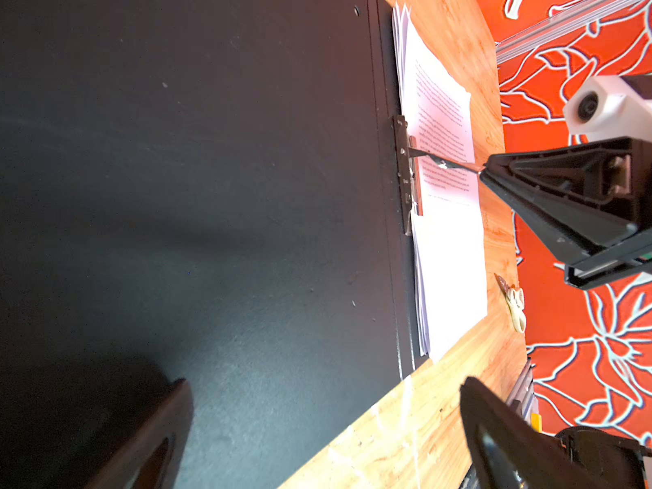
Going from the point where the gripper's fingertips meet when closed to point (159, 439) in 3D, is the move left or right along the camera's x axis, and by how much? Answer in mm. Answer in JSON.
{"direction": "left", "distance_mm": 46}

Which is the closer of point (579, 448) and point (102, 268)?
point (102, 268)

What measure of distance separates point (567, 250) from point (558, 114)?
67.3cm

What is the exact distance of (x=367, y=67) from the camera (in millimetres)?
209

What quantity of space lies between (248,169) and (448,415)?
0.29 meters

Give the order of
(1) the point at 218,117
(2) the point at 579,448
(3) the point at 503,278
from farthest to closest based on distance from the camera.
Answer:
(3) the point at 503,278 > (2) the point at 579,448 > (1) the point at 218,117

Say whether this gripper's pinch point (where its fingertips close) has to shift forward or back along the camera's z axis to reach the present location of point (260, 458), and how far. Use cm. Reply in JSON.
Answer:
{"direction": "forward", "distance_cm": 2.7}

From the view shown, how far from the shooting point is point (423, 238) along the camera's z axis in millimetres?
258

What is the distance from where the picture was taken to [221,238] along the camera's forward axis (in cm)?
11.5

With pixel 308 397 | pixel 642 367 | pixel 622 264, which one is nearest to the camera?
pixel 308 397

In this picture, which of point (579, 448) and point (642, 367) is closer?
point (579, 448)

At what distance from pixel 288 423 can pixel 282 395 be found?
0.53 inches

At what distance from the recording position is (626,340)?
56.7cm

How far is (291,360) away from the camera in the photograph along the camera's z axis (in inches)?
5.44

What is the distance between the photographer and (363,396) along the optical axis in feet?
0.59

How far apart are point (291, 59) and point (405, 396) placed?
0.23 metres

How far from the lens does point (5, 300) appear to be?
71 mm

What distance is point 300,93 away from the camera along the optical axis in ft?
0.50

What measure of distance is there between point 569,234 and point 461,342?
18.3cm

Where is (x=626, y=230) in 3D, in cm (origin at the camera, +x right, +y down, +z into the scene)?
(15.9, -0.7, 14.5)

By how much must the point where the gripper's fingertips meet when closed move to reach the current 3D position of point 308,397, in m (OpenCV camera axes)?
(-0.008, 0.027, 0.050)

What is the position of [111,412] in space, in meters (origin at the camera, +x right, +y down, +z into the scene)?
(-0.066, 0.048, 0.086)

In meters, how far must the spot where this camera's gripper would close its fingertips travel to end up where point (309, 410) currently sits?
0.06

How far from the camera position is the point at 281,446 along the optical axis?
132 millimetres

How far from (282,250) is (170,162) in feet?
0.20

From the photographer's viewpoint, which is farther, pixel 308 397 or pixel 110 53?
pixel 308 397

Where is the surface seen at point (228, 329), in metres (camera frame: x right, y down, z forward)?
(-0.040, 0.033, 0.115)
